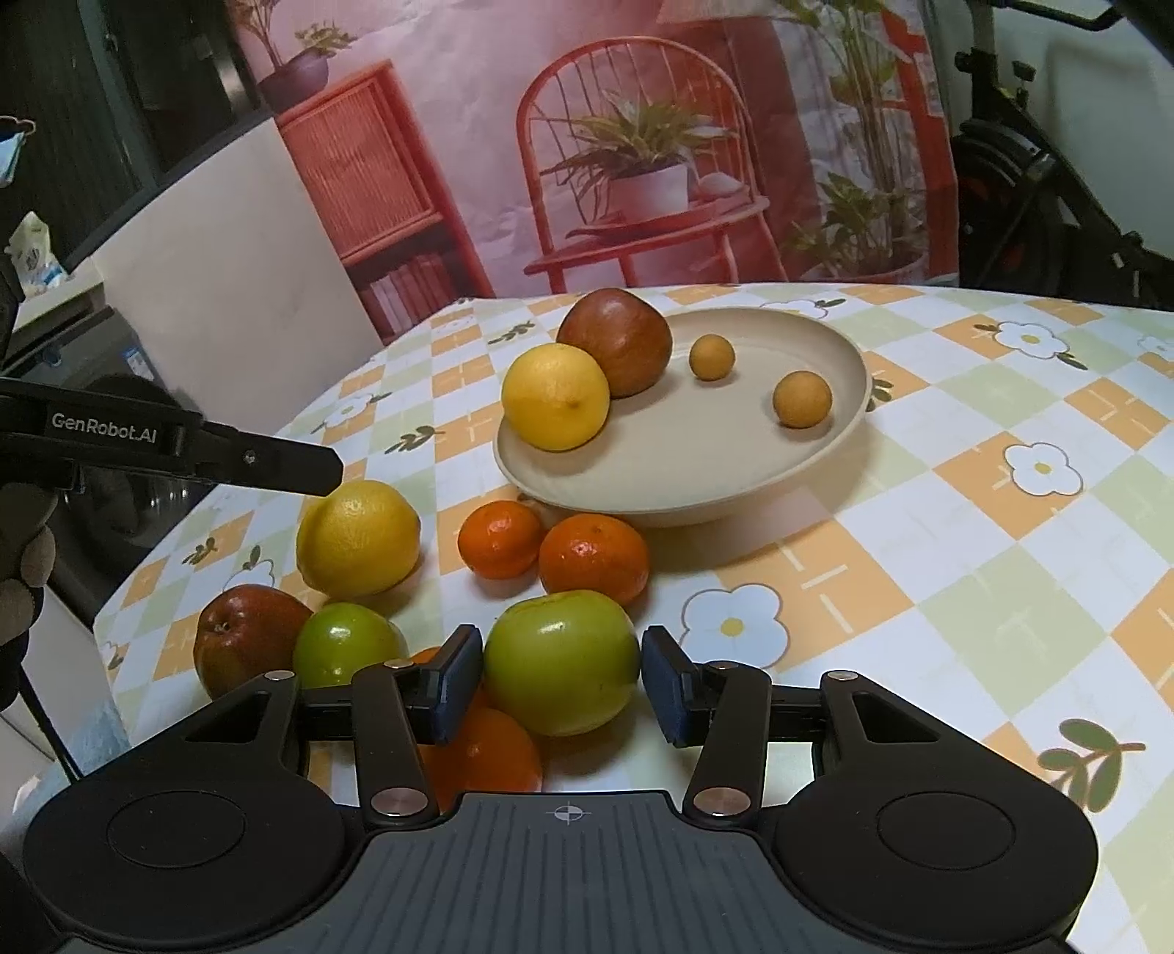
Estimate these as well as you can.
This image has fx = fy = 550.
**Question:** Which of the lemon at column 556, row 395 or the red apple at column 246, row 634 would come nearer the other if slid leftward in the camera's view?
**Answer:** the lemon

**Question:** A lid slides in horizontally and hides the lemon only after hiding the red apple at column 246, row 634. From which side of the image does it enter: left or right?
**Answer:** left

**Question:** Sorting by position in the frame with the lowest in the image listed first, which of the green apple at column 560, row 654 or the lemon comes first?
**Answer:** the green apple

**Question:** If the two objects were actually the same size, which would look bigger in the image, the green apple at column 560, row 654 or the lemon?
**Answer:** the green apple

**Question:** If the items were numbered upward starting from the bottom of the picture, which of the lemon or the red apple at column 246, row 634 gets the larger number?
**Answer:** the lemon

